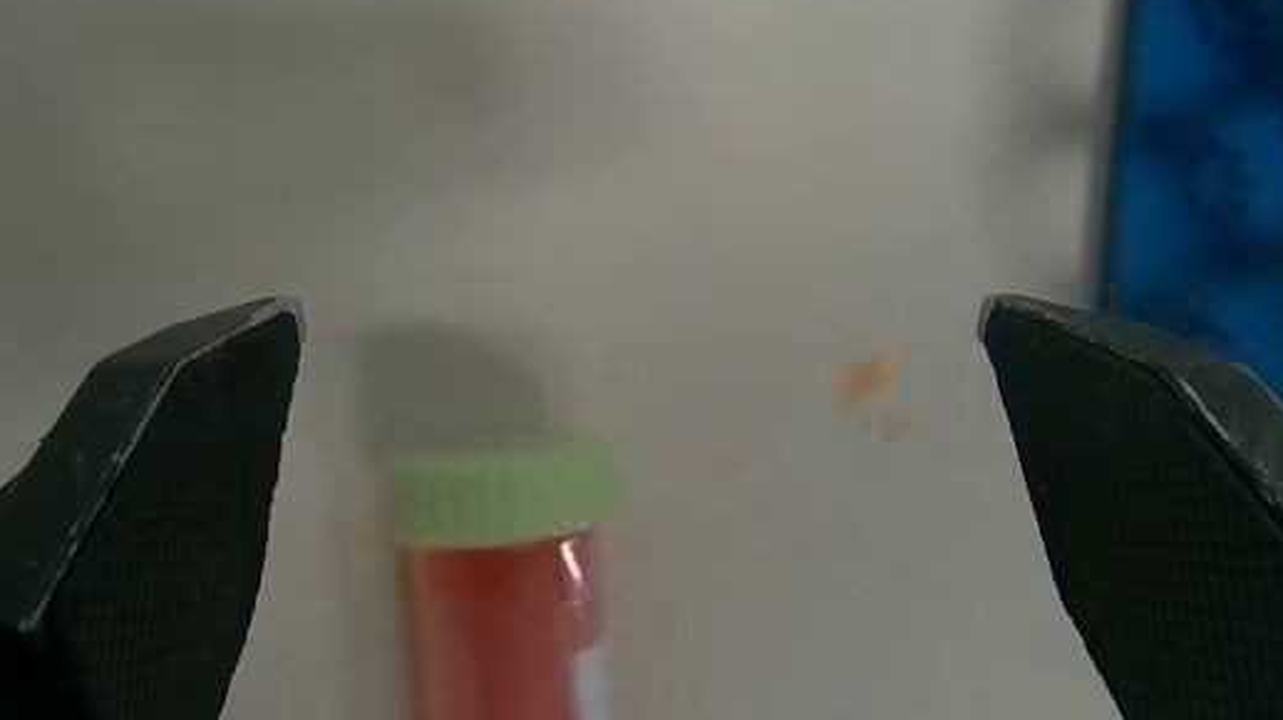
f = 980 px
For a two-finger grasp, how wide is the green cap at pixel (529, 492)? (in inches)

0.5 inches wide.

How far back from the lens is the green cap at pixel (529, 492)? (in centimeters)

Approximately 14.3 centimeters.

